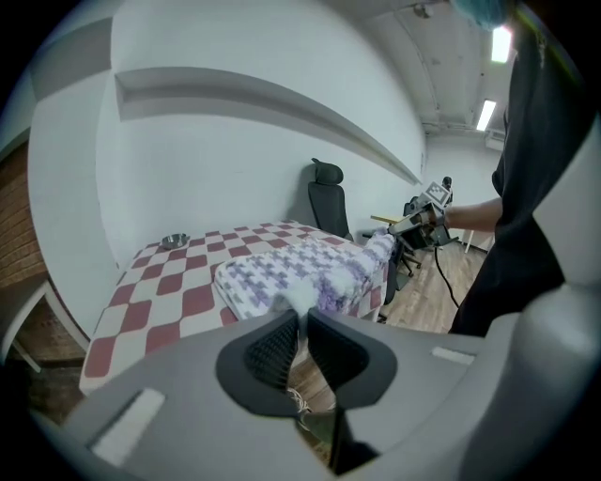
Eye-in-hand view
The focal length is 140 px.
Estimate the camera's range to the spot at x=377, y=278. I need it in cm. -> I'd say 42 cm.
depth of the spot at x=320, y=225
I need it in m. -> 0.83 m.
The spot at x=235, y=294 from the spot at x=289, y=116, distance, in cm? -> Best guess: 99 cm.
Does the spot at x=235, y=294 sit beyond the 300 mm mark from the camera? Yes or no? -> no
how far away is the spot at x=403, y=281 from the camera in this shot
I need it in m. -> Close to 1.43 m.
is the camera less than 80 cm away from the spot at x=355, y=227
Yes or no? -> no
